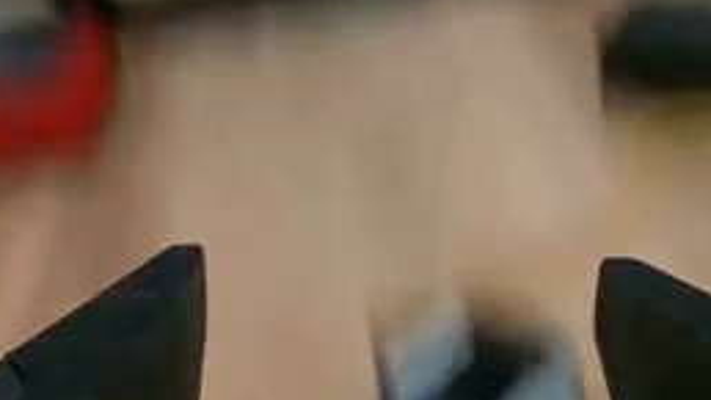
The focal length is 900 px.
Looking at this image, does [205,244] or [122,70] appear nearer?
[205,244]

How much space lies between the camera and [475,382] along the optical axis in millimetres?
303

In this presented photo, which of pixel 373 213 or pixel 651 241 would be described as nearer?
pixel 651 241

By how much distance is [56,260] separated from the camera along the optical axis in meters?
0.451

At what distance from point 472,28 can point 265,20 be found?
0.502 feet

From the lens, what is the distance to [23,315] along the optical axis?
0.420 metres

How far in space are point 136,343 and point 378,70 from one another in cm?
48.9

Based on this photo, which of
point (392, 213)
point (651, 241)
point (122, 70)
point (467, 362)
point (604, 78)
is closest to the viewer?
point (467, 362)

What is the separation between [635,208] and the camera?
41.6cm

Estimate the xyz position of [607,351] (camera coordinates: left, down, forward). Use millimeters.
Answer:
(-29, 17, 105)

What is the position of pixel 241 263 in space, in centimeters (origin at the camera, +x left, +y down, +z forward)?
(5.5, 3.0, 42.8)

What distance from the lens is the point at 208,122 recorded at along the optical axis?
0.536 m

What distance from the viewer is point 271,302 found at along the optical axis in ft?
1.324

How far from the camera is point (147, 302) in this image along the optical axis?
8.9cm

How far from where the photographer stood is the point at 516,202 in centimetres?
43.3

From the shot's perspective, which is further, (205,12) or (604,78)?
(205,12)

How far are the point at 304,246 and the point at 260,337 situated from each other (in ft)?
0.193

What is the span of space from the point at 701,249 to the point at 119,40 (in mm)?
437

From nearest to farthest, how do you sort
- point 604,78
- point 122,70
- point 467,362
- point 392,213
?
1. point 467,362
2. point 392,213
3. point 604,78
4. point 122,70

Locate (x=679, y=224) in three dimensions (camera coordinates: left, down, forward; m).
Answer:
(-0.144, 0.010, 0.404)

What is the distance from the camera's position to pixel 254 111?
1.771 feet

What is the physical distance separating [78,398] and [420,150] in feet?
1.366

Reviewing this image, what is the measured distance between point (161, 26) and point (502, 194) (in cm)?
32.9
